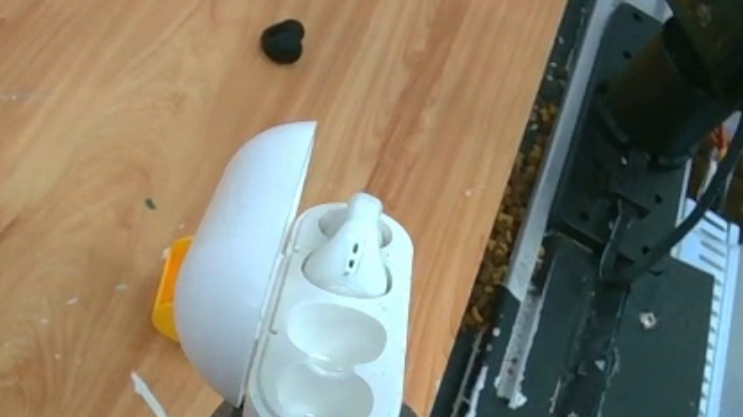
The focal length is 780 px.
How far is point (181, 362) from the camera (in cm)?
32.3
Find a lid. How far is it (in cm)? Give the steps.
Pixel: (230, 269)
Endpoints: (193, 240), (276, 264)
Size in pixels = sqrt((276 - 193)^2 + (264 - 240)^2) = 86 px
Actual size: about 1.3 cm
Distance = focal length * actual size / size in pixels = 780 * 1.3 / 86 = 11.8 cm
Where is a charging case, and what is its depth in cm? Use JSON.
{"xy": [292, 346], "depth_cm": 12.0}
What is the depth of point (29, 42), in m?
0.363
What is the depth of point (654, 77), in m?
0.411
